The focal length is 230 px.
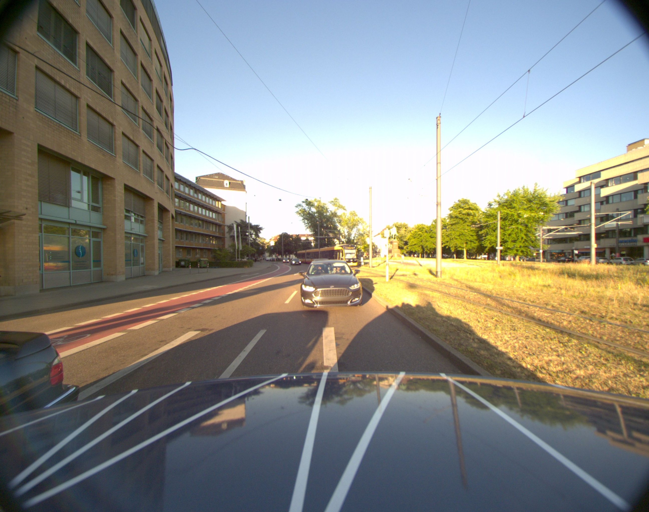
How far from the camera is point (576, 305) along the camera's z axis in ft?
25.1

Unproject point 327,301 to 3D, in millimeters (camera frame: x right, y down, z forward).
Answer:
(48, 1141, 6084)

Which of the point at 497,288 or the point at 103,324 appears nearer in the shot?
the point at 103,324

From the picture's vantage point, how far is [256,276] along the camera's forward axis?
21.9 m

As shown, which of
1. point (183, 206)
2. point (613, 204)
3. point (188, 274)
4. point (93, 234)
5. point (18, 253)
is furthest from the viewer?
point (613, 204)

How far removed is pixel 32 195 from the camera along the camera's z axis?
10.1 m

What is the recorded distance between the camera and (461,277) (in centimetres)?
1666

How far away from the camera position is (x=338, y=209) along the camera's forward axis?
6807cm

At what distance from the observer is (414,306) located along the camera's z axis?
7074 millimetres

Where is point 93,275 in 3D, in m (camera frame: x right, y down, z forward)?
(-14.33, 1.02, 14.08)

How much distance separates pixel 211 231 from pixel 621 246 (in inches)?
3586

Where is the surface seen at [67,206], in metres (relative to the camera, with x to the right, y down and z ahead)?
(-13.96, -2.83, 12.34)

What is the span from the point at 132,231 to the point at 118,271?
445cm

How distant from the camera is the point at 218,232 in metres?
56.0

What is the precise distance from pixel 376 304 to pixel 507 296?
5683mm

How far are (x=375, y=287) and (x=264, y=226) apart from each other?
5235cm

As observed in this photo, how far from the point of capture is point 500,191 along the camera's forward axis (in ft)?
167

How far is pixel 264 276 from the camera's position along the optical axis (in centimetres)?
2115

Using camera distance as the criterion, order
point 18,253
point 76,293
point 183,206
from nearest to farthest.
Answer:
point 18,253 → point 76,293 → point 183,206

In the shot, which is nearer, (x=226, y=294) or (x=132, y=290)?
(x=226, y=294)

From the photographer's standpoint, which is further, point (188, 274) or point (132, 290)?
point (188, 274)

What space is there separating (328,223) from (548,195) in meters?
49.5

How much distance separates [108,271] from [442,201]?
2272 cm
